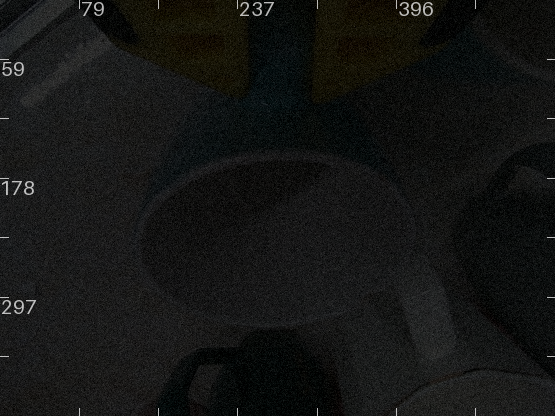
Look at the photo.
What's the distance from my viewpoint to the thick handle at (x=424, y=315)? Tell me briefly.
Close to 11.3cm.
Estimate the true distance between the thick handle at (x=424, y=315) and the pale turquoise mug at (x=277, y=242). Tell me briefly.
Around 6.3cm.
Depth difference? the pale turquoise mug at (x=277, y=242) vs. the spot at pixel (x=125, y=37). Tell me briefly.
By about 8.4cm.
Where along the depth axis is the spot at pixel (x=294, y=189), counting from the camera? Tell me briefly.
Looks like 15.7cm.
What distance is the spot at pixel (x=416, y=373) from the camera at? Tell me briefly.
Roughly 11.7cm.
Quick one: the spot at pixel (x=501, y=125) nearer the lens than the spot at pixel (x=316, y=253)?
no
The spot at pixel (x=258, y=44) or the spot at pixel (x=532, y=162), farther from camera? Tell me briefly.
The spot at pixel (x=532, y=162), by depth.
